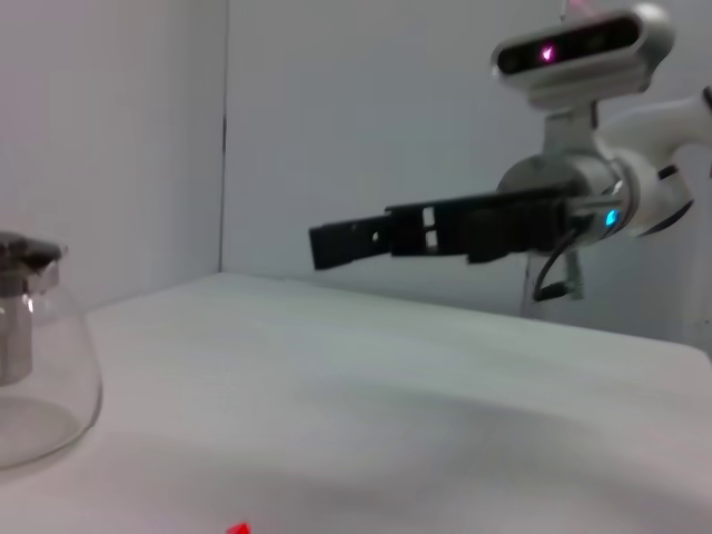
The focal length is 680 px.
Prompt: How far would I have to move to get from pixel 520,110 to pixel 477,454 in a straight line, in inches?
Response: roughly 19.0 inches

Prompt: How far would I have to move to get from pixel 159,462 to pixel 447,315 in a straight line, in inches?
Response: roughly 17.9 inches

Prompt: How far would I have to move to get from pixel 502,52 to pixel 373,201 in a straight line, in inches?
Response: roughly 18.2 inches

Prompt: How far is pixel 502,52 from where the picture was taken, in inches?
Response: roughly 15.7 inches

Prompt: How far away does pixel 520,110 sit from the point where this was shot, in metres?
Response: roughly 0.795 metres

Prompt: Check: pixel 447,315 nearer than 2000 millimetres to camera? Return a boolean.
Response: true

